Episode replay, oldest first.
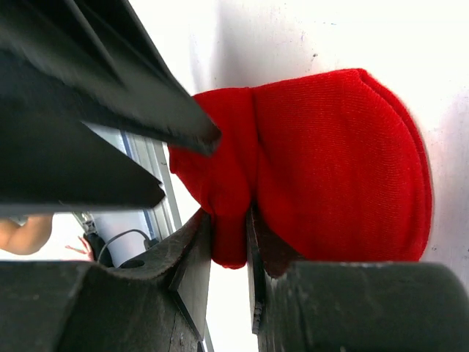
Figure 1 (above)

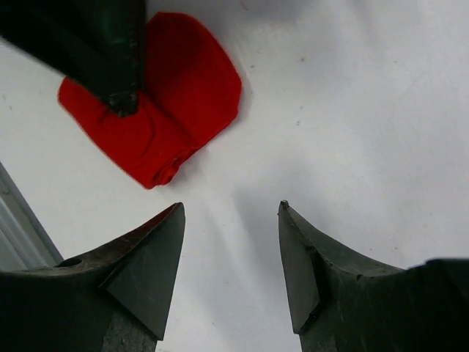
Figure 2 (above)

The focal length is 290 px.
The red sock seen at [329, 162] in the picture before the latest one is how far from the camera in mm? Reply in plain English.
Estimated at 107 millimeters.
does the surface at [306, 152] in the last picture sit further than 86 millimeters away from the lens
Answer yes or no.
yes
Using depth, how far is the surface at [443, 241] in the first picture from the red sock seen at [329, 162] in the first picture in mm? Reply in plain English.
Best guess: 43 millimeters.
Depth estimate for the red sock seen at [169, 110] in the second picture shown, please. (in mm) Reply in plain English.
The red sock seen at [169, 110] in the second picture shown sits about 184 millimeters away.
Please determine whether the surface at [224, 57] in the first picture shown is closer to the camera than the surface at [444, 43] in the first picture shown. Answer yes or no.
no
